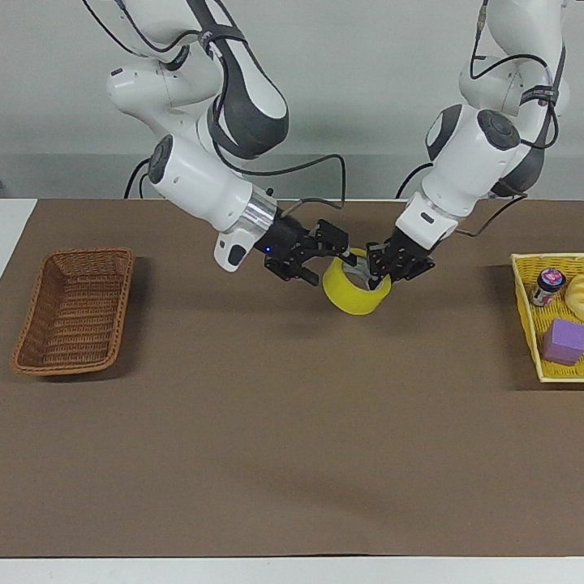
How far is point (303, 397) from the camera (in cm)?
93.8
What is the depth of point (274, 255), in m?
0.78
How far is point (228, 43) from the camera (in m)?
0.68
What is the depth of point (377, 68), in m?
1.63
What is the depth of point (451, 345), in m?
1.01
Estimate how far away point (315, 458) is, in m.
0.87
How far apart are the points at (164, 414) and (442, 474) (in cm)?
50.8
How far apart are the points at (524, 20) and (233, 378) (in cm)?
77.0
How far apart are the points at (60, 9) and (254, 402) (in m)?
1.33
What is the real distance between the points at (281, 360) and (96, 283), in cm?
44.3
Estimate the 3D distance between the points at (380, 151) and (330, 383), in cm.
121.0
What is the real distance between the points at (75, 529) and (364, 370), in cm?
55.6
